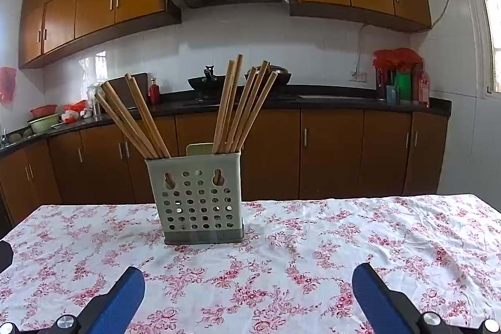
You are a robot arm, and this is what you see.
Query: I'm wondering whether the pale perforated utensil holder is less wide than 20 centimeters. True or false?
Result: True
Query: Which one is more distant from the lens: the pale perforated utensil holder or the round wooden chopstick near (142, 106)?
Result: The pale perforated utensil holder
Query: Measure the straight-line distance from the pale perforated utensil holder near (198, 211) to the round wooden chopstick near (142, 106).
Result: 16 centimeters
